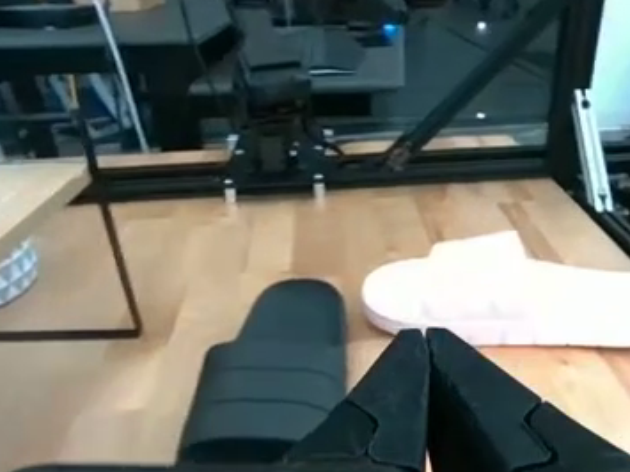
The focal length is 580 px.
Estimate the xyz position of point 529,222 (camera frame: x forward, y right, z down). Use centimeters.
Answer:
(61.7, 23.8, -1.5)

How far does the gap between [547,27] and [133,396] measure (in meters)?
0.608

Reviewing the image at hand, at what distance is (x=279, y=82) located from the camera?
65.7cm

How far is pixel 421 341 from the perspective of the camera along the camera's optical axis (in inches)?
3.77

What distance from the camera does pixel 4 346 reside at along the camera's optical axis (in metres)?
0.478

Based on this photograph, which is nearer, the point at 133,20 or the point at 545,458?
the point at 545,458

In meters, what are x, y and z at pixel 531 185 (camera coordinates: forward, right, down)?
(0.709, 0.276, -0.064)

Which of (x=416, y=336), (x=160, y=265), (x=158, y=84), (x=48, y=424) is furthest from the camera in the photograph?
(x=158, y=84)

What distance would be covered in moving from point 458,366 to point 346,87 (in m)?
0.912

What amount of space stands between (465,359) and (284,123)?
0.632 m

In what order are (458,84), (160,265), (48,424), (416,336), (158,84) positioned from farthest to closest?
(158,84) > (458,84) > (160,265) > (48,424) > (416,336)

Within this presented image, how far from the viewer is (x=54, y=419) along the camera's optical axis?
398 mm

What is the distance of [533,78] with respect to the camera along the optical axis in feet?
2.415

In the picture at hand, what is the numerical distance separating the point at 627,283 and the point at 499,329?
11.9 centimetres

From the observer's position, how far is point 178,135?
1047 millimetres

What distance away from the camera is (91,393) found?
0.420 metres

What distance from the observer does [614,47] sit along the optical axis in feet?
11.028

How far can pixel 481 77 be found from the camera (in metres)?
0.668

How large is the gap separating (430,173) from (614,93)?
3.360 metres

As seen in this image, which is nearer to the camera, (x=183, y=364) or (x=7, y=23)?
(x=183, y=364)

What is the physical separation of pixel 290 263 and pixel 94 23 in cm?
71.3

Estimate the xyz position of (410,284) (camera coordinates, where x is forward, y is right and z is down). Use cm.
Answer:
(45.2, 7.7, 3.9)

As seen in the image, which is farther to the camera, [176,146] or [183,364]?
[176,146]
